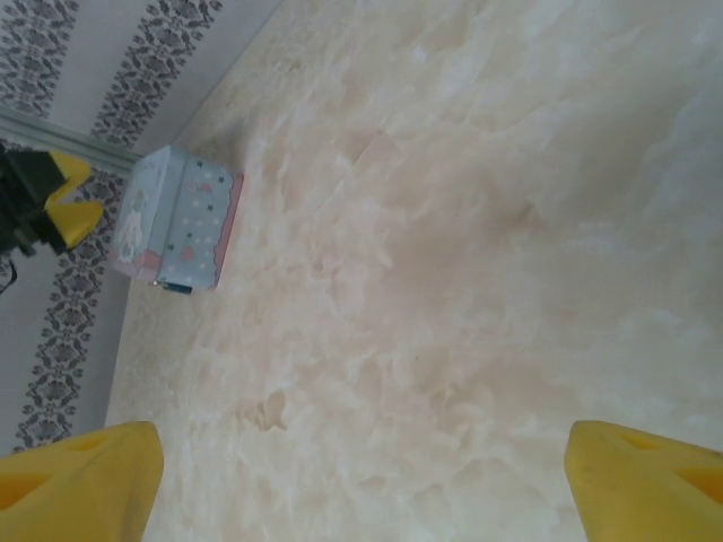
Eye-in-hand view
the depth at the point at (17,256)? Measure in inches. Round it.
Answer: about 28 in
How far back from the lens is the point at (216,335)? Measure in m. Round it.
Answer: about 0.42 m
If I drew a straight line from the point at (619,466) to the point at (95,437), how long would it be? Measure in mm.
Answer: about 95 mm
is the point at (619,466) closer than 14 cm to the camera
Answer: yes
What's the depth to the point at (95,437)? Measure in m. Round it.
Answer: about 0.08 m
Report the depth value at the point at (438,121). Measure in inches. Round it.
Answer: about 10 in
